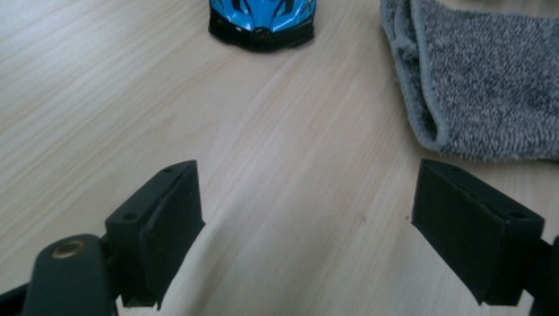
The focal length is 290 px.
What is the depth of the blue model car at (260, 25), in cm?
18.3
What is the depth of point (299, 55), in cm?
18.3
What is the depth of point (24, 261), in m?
0.116
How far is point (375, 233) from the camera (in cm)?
13.7
